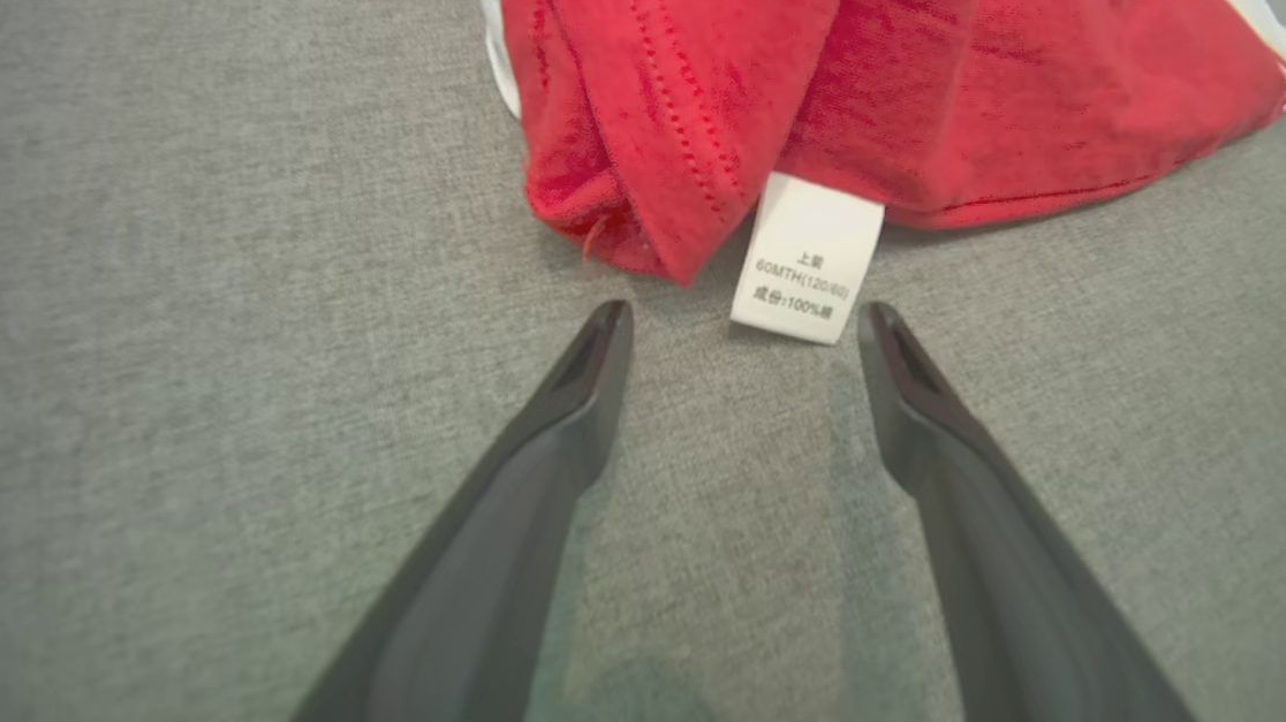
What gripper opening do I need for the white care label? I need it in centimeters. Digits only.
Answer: 2.4
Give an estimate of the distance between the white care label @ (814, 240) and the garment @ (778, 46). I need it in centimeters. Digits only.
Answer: 3.7
